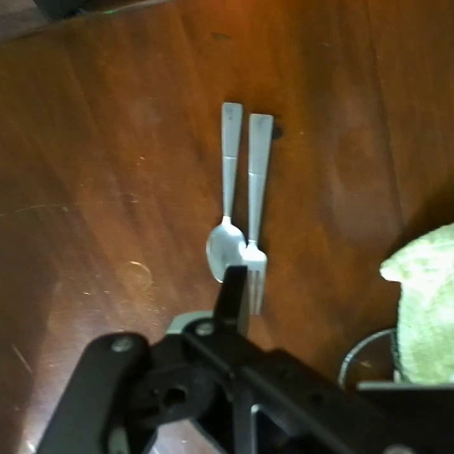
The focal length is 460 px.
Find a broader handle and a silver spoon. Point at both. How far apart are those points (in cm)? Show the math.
Broader handle: pixel (260, 123), depth ≈ 39.1 cm
Silver spoon: pixel (226, 238), depth ≈ 43.0 cm
Offset across the image ≈ 10.4 cm
Depth offset = 43.0 − 39.1 = 3.9 cm
Total distance = √(offset across the image² + depth offset²) = √(10.4² + 3.9²) = 11.1 cm
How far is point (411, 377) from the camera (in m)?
0.477
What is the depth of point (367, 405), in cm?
7.9
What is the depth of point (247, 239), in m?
0.435
